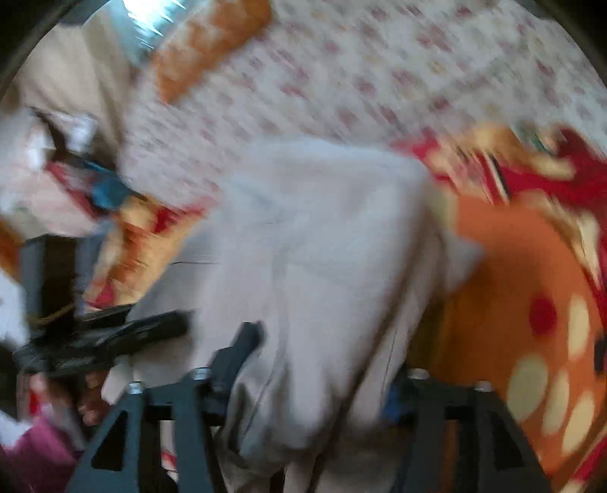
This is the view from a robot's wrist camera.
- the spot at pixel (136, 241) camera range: 592 millimetres
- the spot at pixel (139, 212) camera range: 607 millimetres
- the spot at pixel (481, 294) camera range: 128 millimetres
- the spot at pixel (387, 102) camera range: 267 millimetres
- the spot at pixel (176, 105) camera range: 444 millimetres
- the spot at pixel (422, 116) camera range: 255 millimetres
